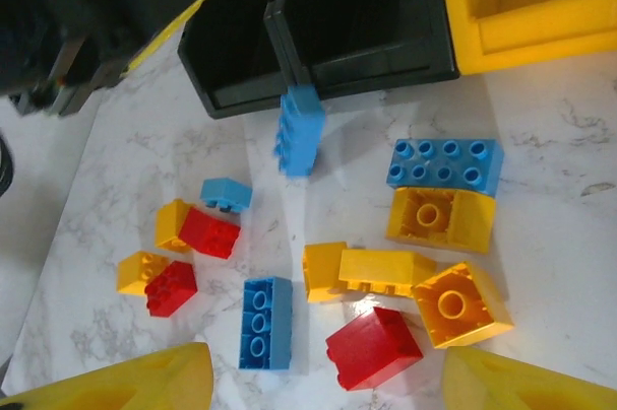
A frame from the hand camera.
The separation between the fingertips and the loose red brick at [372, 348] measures 13.1 centimetres.
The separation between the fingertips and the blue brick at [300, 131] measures 21.0 centimetres.
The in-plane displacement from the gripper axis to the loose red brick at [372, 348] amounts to 2.4 centimetres to the right and 8.6 centimetres down.
